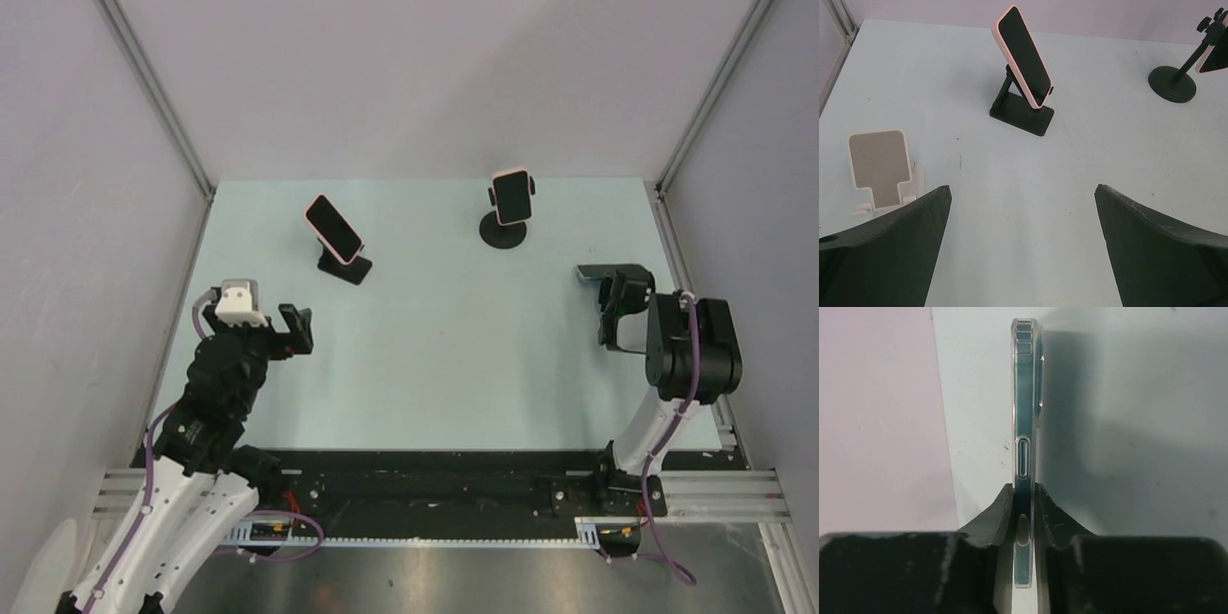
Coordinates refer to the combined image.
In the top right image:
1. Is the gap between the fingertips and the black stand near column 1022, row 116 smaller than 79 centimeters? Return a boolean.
true
